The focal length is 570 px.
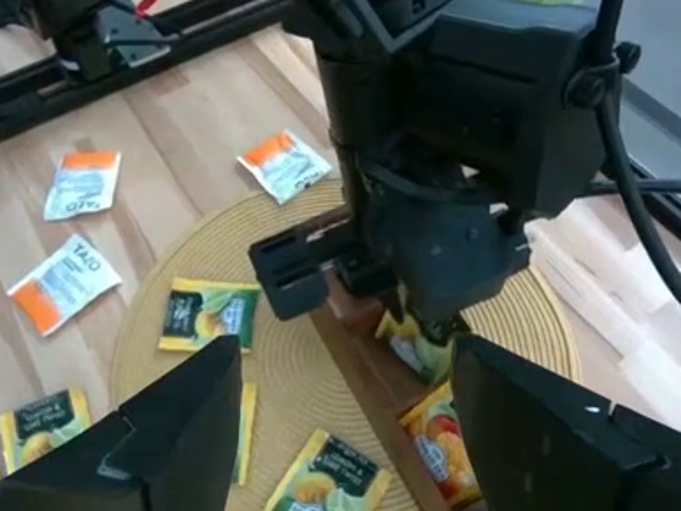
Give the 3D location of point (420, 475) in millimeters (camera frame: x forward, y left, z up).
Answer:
(379, -52, -145)

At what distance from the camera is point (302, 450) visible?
41.9cm

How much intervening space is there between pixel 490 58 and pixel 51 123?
1.739ft

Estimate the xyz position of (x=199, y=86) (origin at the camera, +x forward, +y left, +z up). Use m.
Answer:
(0.625, 0.157, 0.186)

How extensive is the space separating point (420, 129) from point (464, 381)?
0.158 metres

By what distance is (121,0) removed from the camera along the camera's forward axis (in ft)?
1.970

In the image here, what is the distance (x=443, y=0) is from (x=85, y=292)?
386mm

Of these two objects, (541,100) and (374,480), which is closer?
(541,100)

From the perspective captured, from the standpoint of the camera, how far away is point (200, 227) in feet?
1.719

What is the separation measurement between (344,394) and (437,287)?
0.639 feet

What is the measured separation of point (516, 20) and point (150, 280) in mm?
381

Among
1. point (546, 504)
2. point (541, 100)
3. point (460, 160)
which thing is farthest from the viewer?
point (460, 160)

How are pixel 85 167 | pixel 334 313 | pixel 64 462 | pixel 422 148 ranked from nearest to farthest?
pixel 64 462
pixel 422 148
pixel 334 313
pixel 85 167

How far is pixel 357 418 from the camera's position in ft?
1.423

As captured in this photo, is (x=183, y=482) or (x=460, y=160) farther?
(x=460, y=160)

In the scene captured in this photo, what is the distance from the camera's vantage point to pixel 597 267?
20.19 inches

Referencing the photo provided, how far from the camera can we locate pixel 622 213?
545mm

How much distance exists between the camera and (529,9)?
212 millimetres

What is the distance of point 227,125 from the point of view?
0.595 m

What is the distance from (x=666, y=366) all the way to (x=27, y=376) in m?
0.513

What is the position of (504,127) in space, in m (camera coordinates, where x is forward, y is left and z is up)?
(0.216, -0.060, 0.047)

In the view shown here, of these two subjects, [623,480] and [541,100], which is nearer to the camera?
[623,480]

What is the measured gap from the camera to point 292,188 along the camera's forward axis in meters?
0.547
